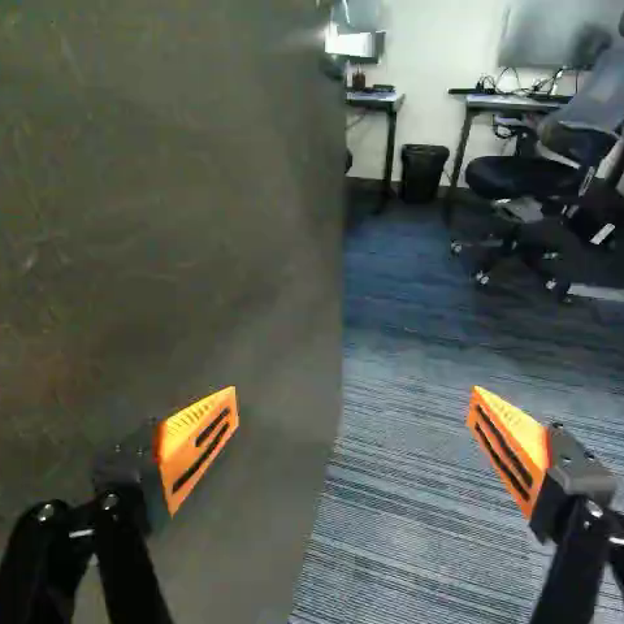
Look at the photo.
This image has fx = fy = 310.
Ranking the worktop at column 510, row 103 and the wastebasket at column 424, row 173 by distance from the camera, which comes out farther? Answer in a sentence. The wastebasket is further away.
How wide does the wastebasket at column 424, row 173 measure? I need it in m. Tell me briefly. Close to 0.3m.
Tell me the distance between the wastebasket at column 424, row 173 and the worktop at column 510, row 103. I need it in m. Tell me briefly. Straight line: 0.7m.
